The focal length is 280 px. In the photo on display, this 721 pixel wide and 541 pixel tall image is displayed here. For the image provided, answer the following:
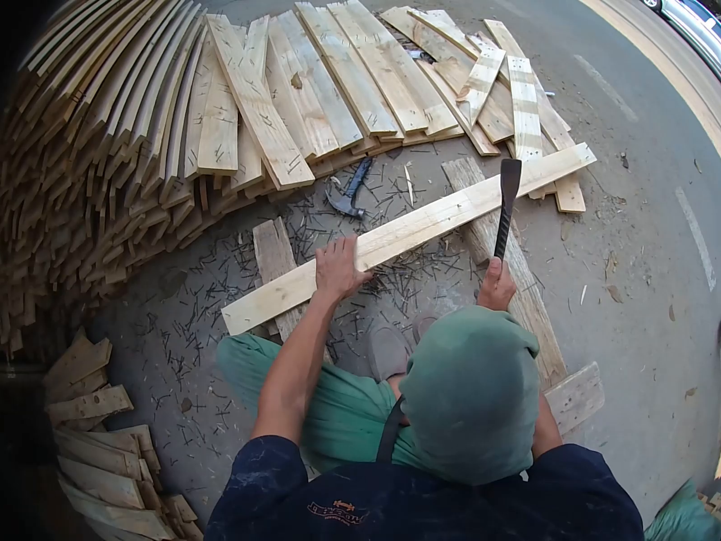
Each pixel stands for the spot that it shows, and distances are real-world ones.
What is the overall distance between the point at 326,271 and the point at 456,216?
1.048 ft

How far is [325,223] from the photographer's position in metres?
0.762

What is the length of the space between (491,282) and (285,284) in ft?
1.423

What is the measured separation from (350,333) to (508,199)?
48.7 centimetres

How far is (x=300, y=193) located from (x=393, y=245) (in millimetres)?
350

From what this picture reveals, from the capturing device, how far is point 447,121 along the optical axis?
0.737m

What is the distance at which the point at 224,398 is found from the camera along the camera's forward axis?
70.4 centimetres

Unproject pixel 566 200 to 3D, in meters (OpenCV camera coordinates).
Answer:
(0.652, -0.228, 0.684)

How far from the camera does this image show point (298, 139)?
69.2cm

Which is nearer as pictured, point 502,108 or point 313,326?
point 313,326

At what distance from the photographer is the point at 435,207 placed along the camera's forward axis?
62.0 centimetres

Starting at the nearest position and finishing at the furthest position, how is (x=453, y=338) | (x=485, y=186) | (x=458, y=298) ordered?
(x=453, y=338) < (x=485, y=186) < (x=458, y=298)

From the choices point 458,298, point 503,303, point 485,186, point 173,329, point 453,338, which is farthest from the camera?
point 173,329

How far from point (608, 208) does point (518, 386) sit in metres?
0.998

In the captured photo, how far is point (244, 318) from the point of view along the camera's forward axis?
602 millimetres

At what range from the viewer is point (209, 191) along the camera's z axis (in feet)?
2.150

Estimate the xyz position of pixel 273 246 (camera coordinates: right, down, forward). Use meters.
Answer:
(-0.213, -0.057, 0.651)

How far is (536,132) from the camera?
0.666 meters

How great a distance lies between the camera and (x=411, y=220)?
614 mm

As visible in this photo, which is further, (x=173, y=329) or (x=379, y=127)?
(x=173, y=329)

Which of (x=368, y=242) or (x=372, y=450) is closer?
(x=372, y=450)

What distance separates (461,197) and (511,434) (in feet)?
1.808

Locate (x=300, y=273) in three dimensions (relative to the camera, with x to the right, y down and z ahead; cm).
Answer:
(-13.6, 0.6, 61.6)
